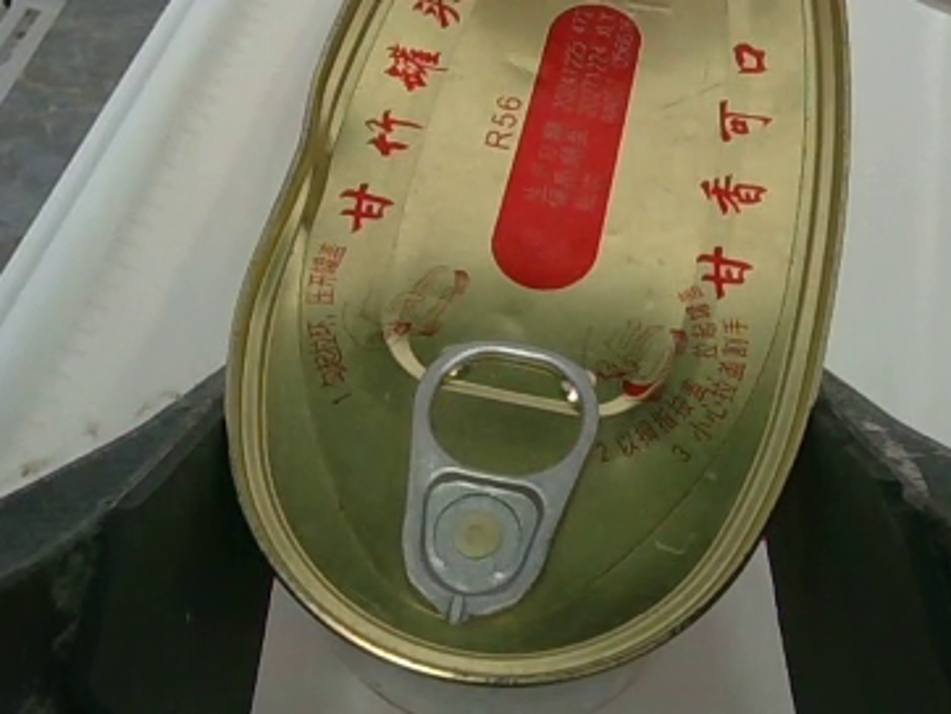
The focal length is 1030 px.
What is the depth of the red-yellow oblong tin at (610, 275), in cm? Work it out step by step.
Physical size: about 7.1 cm
Opposite edges: (298, 164), (823, 351)
Apparent size = sqrt((823 - 298)^2 + (351 - 164)^2) = 557 px
Depth = focal length * physical size / apparent size = 1030 * 7.1 / 557 = 13.1 cm
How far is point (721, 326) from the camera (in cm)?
12.9
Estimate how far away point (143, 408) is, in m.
0.15
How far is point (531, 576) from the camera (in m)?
0.11
